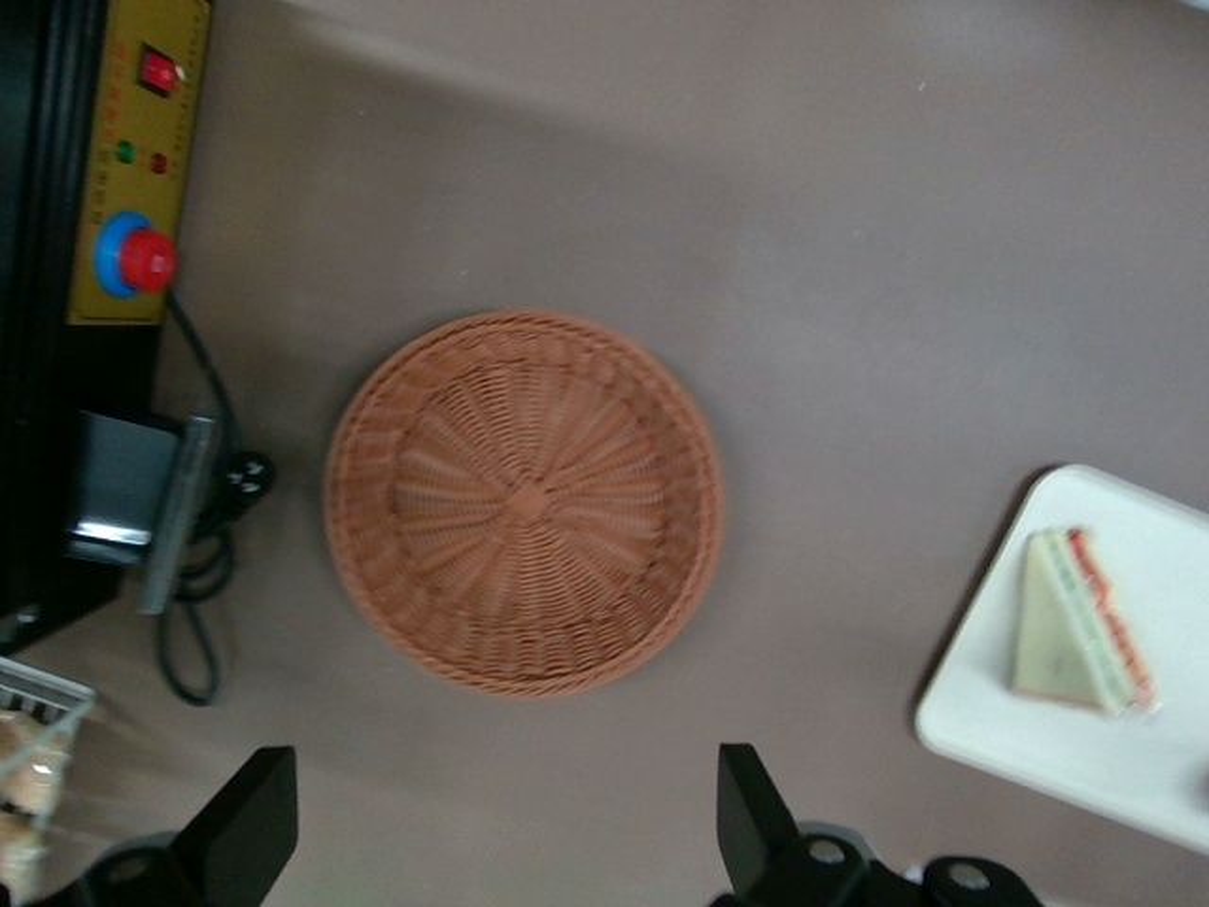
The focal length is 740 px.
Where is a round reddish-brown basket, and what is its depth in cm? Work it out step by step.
Position in the image: (526, 473)
Opposite edges: (325, 504), (722, 504)
Span in the image = 722 - 325 = 397 px
Actual span ~ 29.0 cm
Distance from the camera = focal length * actual span / span in the image = 740 * 29.0 / 397 = 54.1 cm
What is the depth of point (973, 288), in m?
0.555
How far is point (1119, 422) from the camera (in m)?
0.573
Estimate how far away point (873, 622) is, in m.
0.605
